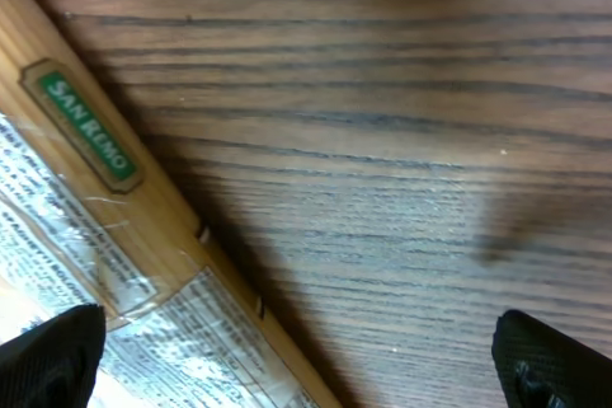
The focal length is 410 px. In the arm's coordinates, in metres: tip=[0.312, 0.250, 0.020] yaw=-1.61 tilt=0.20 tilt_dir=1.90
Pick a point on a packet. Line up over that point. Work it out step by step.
Packet: at (50, 192)
Spot straight below the gripper: (315, 256)
Error right in the picture ≈ -0.064 m
Error up in the picture ≈ 0.025 m
Picture right, in the arm's axes = (cos(yaw), sin(yaw)) = (cos(-1.61), sin(-1.61)) = (-0.039, -0.999)
Picture up, in the arm's axes = (-sin(yaw), cos(yaw)) = (0.999, -0.039)
Move = error right · picture right + error up · picture up = -0.064 · (-0.039, -0.999) + 0.025 · (0.999, -0.039) = (0.027, 0.063) m
Target = tip + move = (0.312, 0.250) + (0.027, 0.063) = (0.339, 0.313) m
Length of the move = √(0.027² + 0.063²) = 0.069 m
Lined up before moving (within 0.02 m)? 0.069 ≥ 0.02, so no
